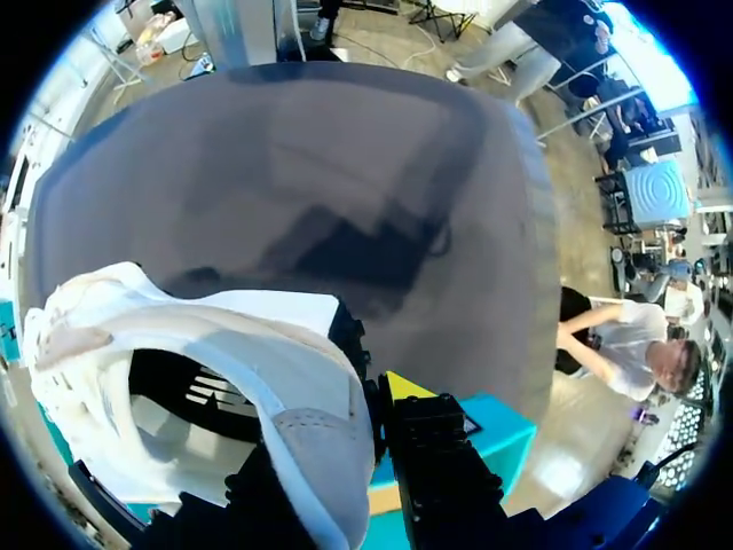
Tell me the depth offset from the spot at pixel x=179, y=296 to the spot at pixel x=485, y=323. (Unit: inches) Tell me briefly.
By about 3.8 in.
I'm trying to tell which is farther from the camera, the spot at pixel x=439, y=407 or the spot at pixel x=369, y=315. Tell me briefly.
The spot at pixel x=369, y=315, I'd say.
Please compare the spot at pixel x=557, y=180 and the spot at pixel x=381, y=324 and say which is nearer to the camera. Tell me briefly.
The spot at pixel x=381, y=324, it seems.
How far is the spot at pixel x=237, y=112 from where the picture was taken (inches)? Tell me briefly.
Estimated at 11.4 in.
